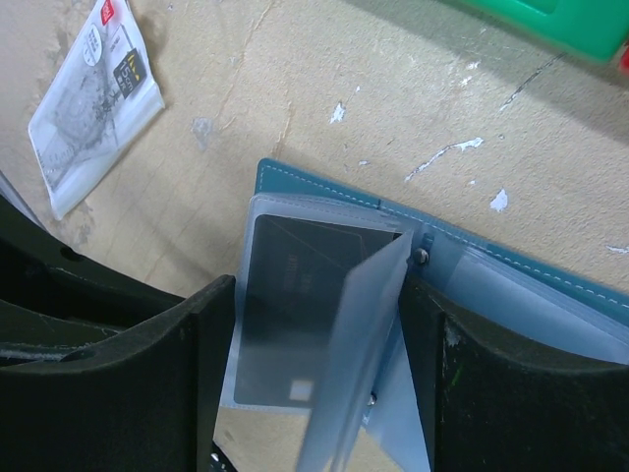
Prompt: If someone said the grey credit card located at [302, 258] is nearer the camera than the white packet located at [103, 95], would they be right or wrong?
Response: right

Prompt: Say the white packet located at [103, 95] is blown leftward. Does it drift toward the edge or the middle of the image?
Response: the edge

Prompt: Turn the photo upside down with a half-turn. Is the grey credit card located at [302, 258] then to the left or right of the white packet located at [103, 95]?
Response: left

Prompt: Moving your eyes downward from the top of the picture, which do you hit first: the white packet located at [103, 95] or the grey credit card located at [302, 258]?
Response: the white packet

